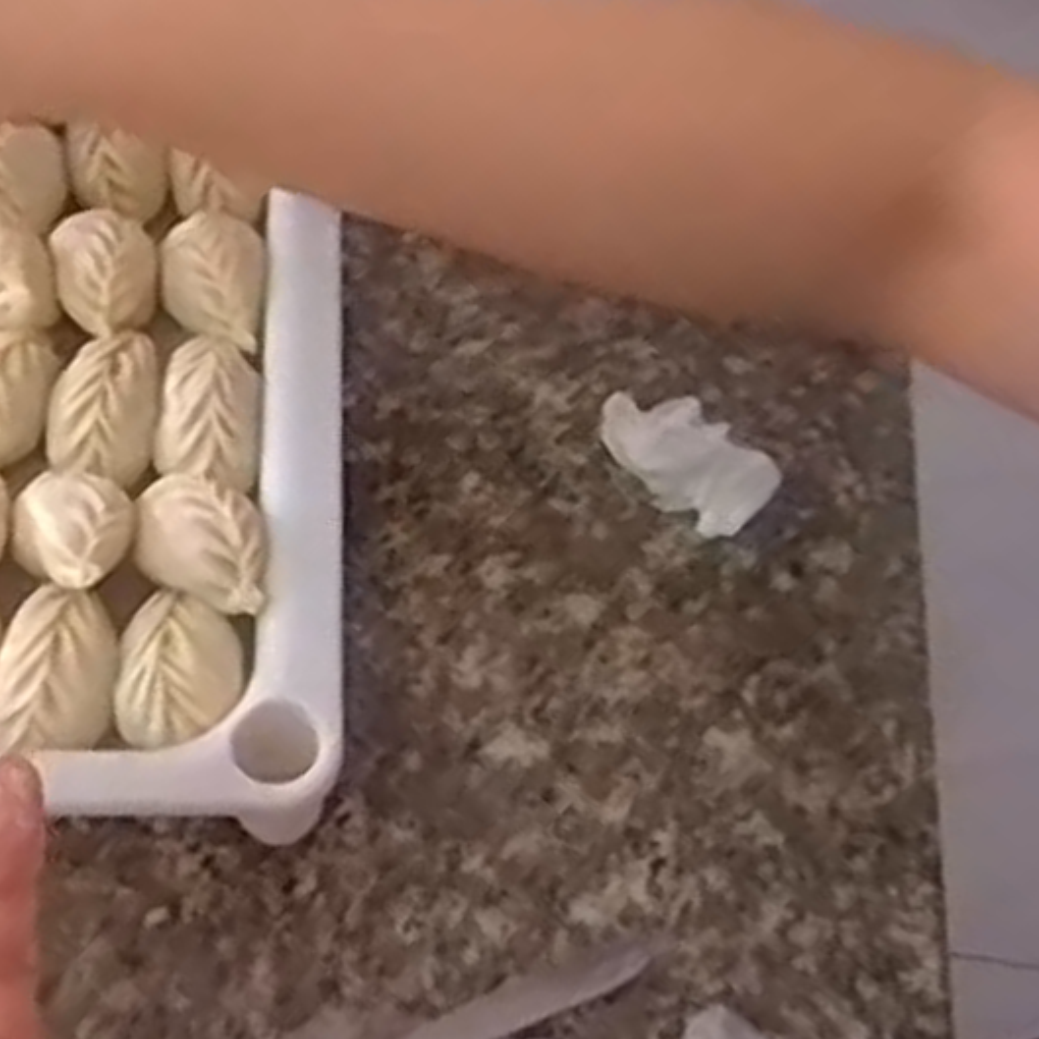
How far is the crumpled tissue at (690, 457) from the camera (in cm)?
42.2
